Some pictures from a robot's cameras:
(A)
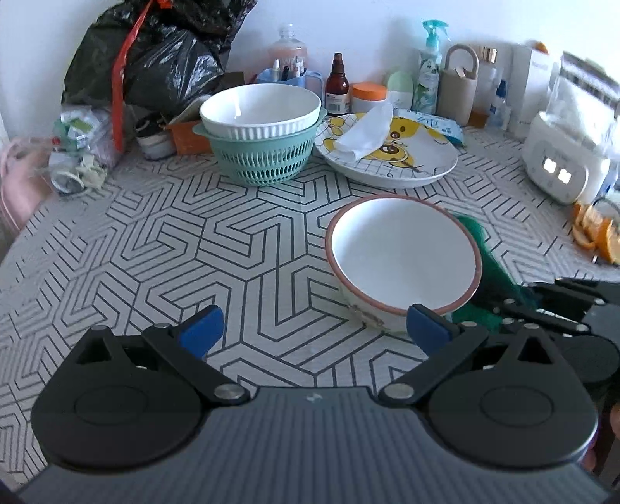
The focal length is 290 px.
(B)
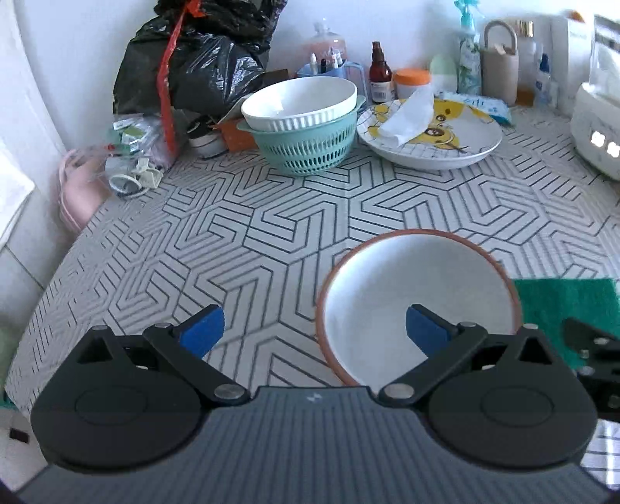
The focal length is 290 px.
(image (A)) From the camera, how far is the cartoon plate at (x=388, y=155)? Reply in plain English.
Approximately 15.8 in.
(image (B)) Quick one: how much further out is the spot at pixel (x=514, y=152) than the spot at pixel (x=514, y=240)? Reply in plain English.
Roughly 3.8 in farther from the camera.
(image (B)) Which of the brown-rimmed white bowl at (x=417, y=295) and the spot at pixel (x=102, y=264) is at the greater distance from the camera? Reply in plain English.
the spot at pixel (x=102, y=264)
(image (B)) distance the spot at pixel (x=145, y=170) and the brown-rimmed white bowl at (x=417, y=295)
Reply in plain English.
Best guess: 18.6 in.
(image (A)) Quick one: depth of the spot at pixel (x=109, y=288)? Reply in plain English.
Maybe 9.8 in.
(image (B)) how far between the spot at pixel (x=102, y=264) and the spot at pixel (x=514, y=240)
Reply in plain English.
20.7 in
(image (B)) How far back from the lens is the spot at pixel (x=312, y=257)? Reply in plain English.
It's roughly 10.9 in from the lens.
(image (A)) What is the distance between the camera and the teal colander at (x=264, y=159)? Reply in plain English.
That's 11.9 in.
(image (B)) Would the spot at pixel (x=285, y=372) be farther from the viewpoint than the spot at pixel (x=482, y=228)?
no
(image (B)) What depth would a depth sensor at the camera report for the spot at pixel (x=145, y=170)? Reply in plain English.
Roughly 17.4 in from the viewpoint.
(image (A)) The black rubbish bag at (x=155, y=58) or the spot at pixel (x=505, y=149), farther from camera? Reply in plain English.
The spot at pixel (x=505, y=149) is more distant.
